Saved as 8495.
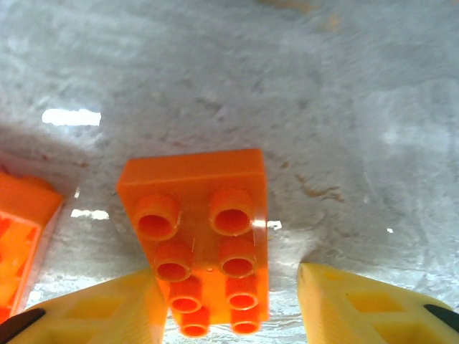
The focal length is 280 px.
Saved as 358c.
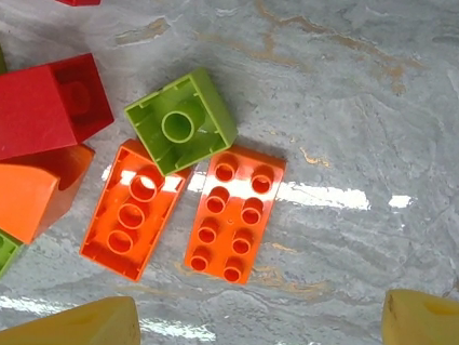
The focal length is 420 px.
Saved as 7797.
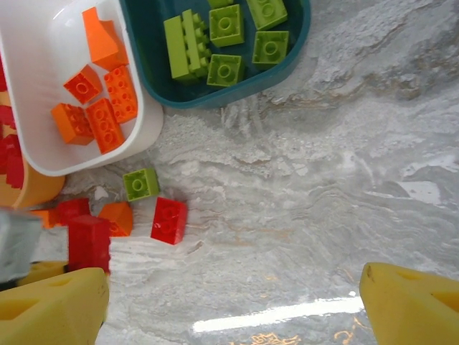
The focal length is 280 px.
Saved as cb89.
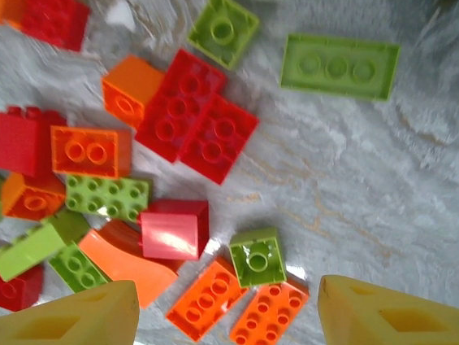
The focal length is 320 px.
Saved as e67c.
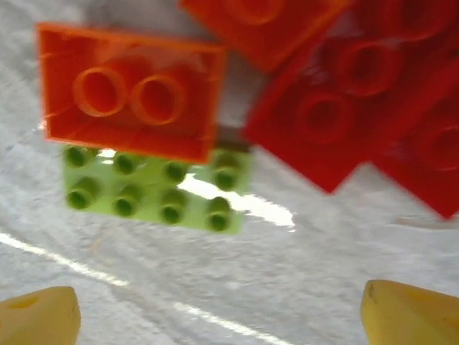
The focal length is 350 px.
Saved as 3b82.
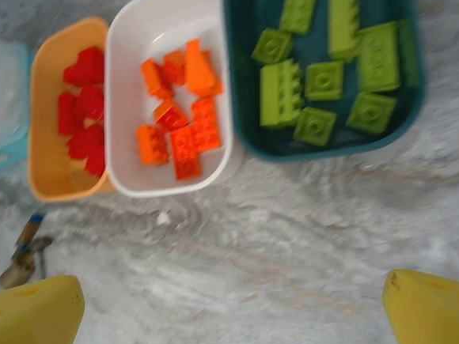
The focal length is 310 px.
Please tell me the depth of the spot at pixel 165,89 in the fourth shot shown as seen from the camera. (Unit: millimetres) From where the picture was taken, the spot at pixel 165,89 in the fourth shot shown is about 193 millimeters away.
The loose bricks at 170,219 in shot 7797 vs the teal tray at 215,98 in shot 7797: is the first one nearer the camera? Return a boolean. False
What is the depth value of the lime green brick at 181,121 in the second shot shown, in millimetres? Along the camera's viewing axis, the lime green brick at 181,121 in the second shot shown is 169 millimeters out.
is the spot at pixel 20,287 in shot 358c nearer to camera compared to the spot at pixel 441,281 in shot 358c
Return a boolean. False
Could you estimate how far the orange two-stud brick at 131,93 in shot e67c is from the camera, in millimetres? The depth of the orange two-stud brick at 131,93 in shot e67c is 93 millimeters.
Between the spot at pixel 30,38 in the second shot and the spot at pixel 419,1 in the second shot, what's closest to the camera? Between the spot at pixel 30,38 in the second shot and the spot at pixel 419,1 in the second shot, the one closer to the camera is the spot at pixel 419,1 in the second shot.
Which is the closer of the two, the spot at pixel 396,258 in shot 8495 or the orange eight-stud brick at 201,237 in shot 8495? Between the spot at pixel 396,258 in shot 8495 and the orange eight-stud brick at 201,237 in shot 8495, the one closer to the camera is the orange eight-stud brick at 201,237 in shot 8495.
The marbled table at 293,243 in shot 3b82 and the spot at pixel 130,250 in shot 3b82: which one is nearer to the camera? In the comparison between the marbled table at 293,243 in shot 3b82 and the spot at pixel 130,250 in shot 3b82, the closer to the camera is the marbled table at 293,243 in shot 3b82.
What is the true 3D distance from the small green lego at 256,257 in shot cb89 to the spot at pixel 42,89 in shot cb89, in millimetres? Straight-line distance, the small green lego at 256,257 in shot cb89 to the spot at pixel 42,89 in shot cb89: 196 millimeters.
